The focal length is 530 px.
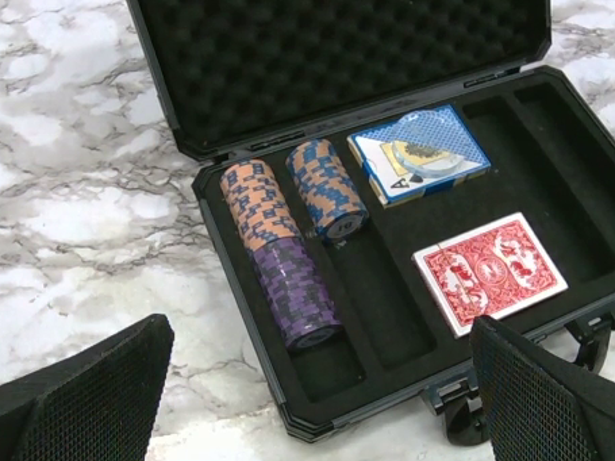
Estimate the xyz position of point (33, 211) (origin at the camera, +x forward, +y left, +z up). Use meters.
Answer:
(0.436, 0.218, 0.014)

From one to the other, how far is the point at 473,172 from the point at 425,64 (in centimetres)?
11.4

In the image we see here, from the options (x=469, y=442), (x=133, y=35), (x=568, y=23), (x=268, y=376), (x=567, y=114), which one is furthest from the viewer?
(x=568, y=23)

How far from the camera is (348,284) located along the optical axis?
1.239ft

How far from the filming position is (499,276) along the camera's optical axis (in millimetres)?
355

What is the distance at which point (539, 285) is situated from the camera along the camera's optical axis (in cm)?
35.3

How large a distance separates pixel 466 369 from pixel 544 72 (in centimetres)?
28.2

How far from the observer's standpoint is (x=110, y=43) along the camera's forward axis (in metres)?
0.518

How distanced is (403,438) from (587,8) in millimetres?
505

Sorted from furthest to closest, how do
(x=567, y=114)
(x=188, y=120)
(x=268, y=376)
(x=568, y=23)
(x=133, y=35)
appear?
1. (x=568, y=23)
2. (x=133, y=35)
3. (x=567, y=114)
4. (x=188, y=120)
5. (x=268, y=376)

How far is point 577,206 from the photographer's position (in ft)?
1.304

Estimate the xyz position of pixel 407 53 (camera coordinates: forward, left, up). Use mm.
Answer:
(443, -84, 147)

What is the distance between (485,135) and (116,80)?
0.333 m

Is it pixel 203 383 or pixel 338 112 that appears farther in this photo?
pixel 338 112

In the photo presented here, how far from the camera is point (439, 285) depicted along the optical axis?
35.1cm

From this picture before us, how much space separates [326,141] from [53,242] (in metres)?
0.227

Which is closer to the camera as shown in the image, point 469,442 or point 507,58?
point 469,442

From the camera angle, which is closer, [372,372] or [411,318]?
[372,372]

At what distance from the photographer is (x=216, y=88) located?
0.407 m

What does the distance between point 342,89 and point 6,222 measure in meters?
0.286

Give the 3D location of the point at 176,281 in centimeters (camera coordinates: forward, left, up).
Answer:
(41.3, 10.0, -4.0)

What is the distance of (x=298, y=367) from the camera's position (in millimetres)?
348

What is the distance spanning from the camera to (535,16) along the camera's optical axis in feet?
1.500
